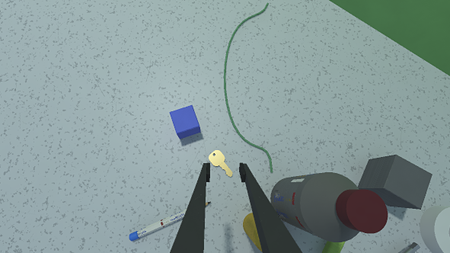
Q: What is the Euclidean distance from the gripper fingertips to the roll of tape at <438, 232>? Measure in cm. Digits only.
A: 31.3
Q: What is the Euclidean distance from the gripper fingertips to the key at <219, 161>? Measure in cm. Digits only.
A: 14.5
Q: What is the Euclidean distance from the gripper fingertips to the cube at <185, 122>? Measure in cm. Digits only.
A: 14.1
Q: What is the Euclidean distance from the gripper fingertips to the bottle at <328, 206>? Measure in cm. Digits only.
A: 9.5
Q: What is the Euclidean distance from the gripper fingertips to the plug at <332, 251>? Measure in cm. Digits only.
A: 21.4
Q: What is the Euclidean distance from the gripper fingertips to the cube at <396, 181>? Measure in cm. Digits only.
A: 23.3
